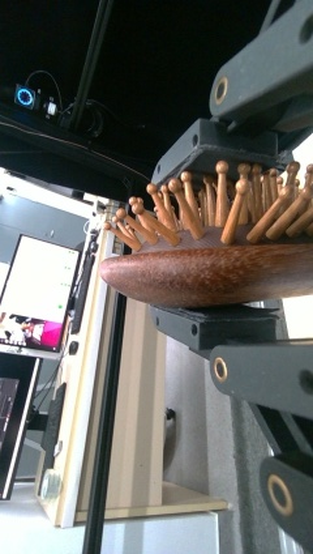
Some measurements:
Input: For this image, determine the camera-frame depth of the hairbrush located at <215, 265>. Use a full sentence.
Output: The range from the camera to the hairbrush located at <215, 265> is 0.07 meters.
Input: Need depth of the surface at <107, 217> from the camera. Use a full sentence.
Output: From where the picture was taken, the surface at <107, 217> is about 1.61 meters away.
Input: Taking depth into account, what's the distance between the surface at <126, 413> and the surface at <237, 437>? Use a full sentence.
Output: The distance from the surface at <126, 413> to the surface at <237, 437> is 0.53 meters.
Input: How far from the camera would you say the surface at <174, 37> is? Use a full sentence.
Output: The surface at <174, 37> lies at roughly 1.02 meters from the camera.
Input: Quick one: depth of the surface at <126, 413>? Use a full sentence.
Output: Looking through the camera, the surface at <126, 413> is about 1.22 meters away.
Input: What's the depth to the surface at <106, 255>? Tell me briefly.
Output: The surface at <106, 255> sits 1.46 meters from the camera.
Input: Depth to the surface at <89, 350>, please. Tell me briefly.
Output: The surface at <89, 350> is at a depth of 1.21 meters.
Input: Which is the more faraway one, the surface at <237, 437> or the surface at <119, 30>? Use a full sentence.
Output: Of the surface at <237, 437> and the surface at <119, 30>, the one sitting further away is the surface at <237, 437>.
